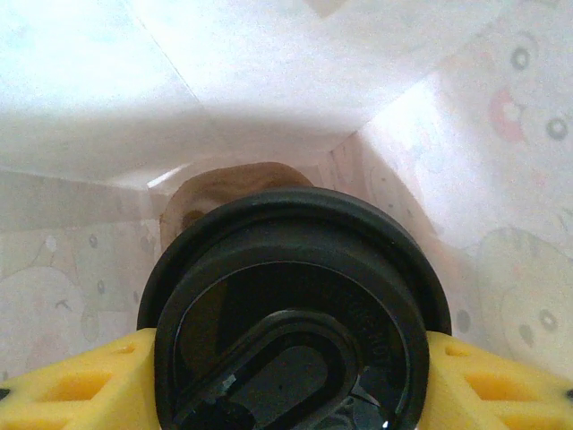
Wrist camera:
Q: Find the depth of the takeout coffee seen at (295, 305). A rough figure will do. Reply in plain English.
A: Approximately 0.09 metres.
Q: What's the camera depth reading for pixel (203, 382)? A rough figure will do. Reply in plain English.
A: About 0.09 metres.
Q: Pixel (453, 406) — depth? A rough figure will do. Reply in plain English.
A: 0.07 metres or so.
